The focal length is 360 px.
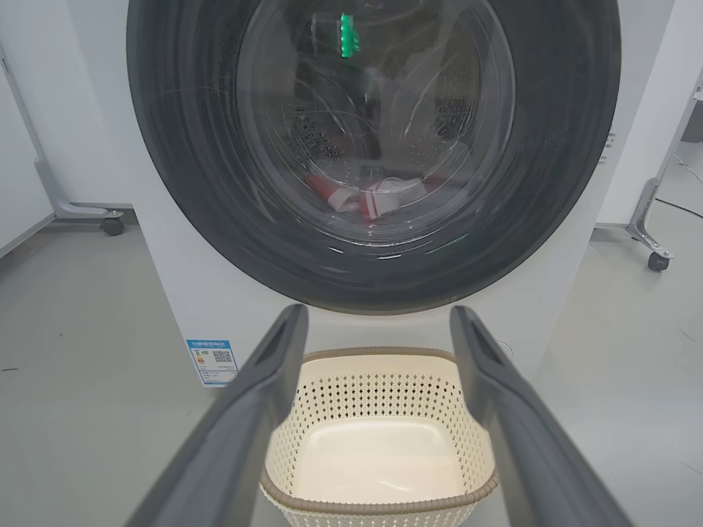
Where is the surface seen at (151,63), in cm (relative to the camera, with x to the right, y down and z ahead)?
(-16.7, -16.8, 31.7)

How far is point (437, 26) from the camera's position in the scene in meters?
0.356

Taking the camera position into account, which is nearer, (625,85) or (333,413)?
(625,85)

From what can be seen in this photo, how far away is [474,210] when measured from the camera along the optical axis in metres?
0.411

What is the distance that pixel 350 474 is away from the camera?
0.488 m

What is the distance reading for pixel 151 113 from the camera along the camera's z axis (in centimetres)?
34.1

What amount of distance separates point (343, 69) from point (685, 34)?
0.944m

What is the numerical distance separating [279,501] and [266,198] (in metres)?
0.314

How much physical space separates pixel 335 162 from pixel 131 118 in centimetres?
22.1

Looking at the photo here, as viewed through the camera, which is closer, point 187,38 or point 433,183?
point 187,38

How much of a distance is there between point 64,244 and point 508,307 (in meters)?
1.242

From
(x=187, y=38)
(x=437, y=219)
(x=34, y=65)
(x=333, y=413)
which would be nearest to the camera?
(x=187, y=38)

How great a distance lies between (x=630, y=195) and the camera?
100.1cm

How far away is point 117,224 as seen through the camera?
44.88 inches

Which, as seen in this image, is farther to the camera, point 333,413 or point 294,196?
point 333,413

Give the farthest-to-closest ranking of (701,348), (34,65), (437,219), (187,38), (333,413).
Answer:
(34,65)
(701,348)
(333,413)
(437,219)
(187,38)

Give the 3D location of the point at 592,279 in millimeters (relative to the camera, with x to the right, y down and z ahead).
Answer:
(667, 44, 920)

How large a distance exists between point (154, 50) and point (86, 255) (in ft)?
3.068

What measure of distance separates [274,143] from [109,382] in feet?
1.769

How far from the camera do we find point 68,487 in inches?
19.21

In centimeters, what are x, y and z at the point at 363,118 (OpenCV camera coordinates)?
(1.5, -17.2, 43.5)

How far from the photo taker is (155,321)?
795 mm

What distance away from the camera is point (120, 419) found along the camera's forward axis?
58.4cm
